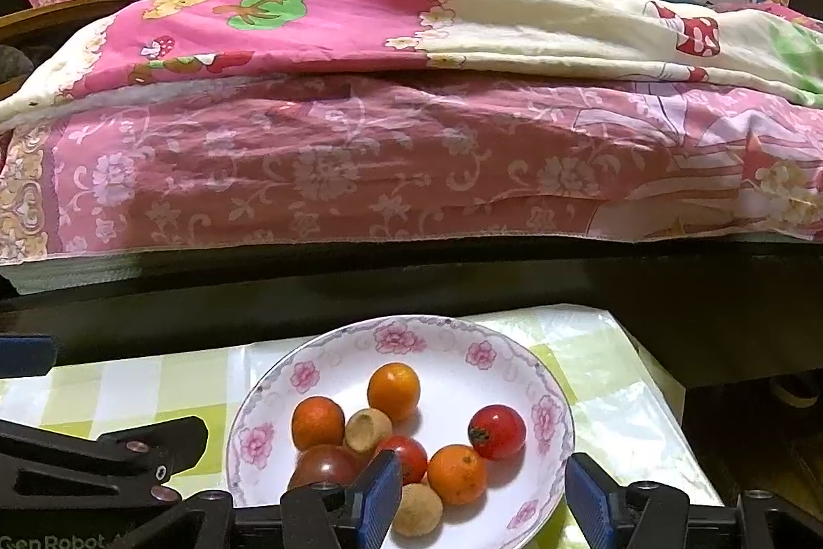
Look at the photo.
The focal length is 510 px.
- To bring the darker reddish fruit seen at (x=325, y=465) toward the red tomato seen at (x=497, y=432), should the gripper drag it rightward in the image?
= yes
- After rotating the image 180 degrees, is the darker reddish fruit seen at (x=325, y=465) on the left or right of the red tomato seen at (x=497, y=432)?
= right
